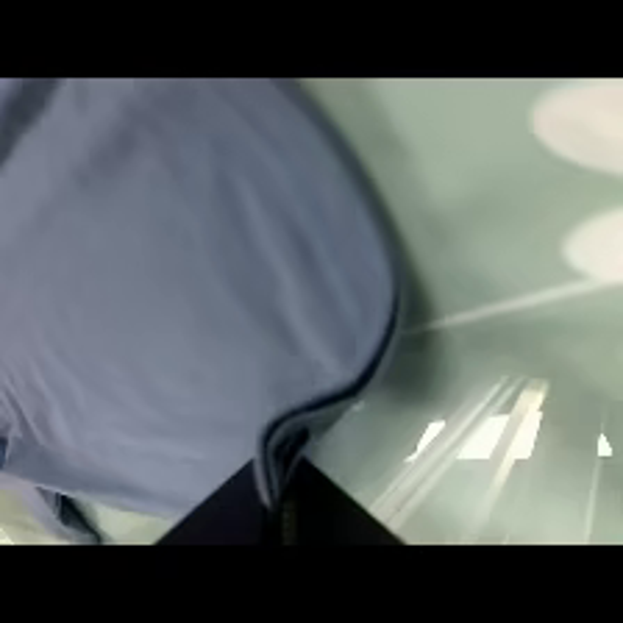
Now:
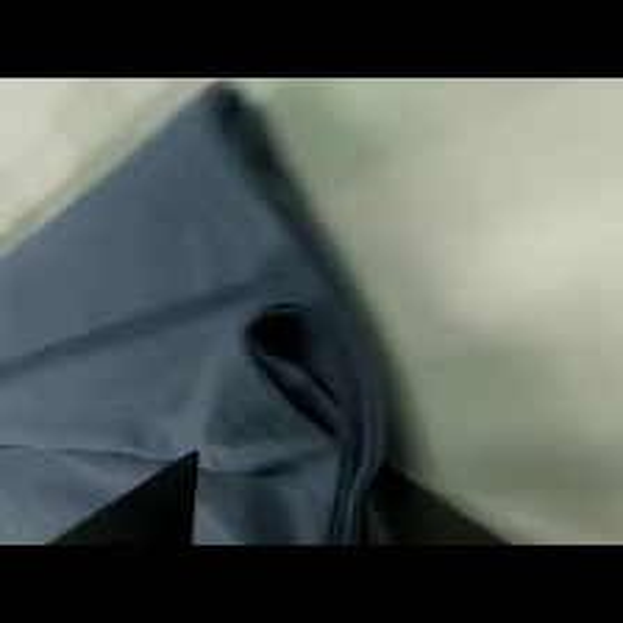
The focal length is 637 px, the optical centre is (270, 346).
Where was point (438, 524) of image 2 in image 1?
on the gripper
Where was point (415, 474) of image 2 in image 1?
moved
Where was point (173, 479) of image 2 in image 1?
on the gripper
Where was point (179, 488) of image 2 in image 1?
on the gripper
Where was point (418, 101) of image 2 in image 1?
out of view
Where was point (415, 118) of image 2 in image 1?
out of view
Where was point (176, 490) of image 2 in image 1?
on the gripper
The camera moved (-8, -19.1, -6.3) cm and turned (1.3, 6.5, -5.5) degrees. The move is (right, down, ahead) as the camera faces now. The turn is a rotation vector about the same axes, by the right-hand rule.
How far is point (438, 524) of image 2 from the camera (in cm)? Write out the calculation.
Same point in image 1: it moves with the camera, so can't triangulate
Estimated depth ≈ 14.1 cm
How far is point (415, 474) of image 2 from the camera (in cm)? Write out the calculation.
Same point in image 1: it moved, so can't triangulate
Estimated depth ≈ 17.6 cm
